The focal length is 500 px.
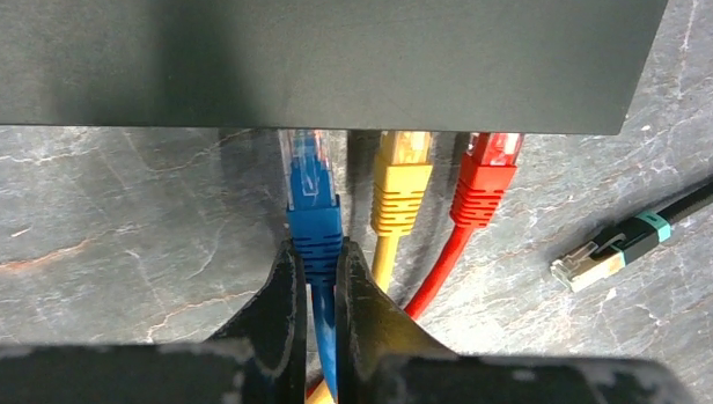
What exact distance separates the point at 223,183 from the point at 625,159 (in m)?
0.14

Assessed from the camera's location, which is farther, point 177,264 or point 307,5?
point 177,264

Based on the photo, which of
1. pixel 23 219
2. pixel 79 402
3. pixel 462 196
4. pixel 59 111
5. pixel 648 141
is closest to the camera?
pixel 79 402

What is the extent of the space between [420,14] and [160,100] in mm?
54

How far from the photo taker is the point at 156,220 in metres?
0.13

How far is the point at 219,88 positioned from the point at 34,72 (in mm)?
33

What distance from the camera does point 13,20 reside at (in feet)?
0.27

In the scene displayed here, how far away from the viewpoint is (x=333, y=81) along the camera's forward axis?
10.2cm

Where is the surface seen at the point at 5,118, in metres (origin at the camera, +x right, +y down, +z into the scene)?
(-0.065, -0.015, 0.089)

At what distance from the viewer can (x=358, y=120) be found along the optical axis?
0.352 feet

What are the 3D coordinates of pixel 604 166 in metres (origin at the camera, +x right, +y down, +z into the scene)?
(0.086, -0.013, 0.178)

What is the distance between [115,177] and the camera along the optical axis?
0.12 meters

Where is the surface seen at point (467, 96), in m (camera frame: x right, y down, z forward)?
(0.024, -0.023, 0.110)

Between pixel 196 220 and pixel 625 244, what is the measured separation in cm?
15.0

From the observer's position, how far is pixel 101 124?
95 mm

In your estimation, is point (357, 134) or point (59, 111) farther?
point (357, 134)

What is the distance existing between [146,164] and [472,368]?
112mm

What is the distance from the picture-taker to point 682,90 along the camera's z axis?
0.17m

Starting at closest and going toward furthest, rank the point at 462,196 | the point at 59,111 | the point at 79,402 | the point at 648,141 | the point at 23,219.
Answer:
the point at 79,402 < the point at 59,111 < the point at 23,219 < the point at 462,196 < the point at 648,141

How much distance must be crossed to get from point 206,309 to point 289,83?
0.272 ft

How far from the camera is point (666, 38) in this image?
6.35 inches

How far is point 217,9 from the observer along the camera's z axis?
9.0 centimetres

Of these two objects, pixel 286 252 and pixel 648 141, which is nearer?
pixel 286 252
